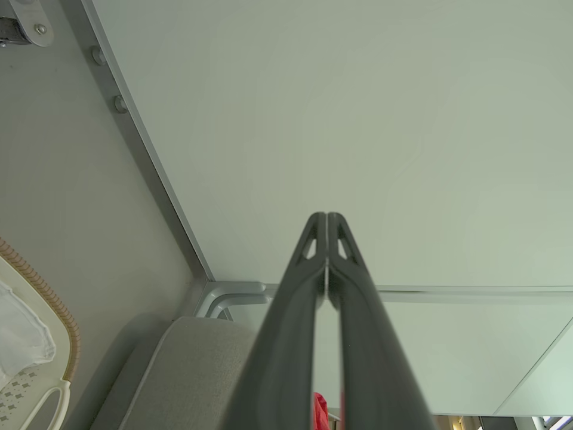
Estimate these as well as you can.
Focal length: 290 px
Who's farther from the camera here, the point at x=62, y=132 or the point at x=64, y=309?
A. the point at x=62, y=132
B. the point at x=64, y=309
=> A. the point at x=62, y=132
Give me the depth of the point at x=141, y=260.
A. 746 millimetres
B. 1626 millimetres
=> A. 746 millimetres
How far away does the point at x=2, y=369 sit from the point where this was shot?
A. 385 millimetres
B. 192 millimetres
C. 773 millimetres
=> A. 385 millimetres
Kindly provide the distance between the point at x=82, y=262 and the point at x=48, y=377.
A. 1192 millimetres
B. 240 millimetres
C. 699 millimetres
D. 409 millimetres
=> B. 240 millimetres
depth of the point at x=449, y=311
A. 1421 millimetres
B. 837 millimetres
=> B. 837 millimetres
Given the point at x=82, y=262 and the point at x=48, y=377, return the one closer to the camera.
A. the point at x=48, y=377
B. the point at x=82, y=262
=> A. the point at x=48, y=377
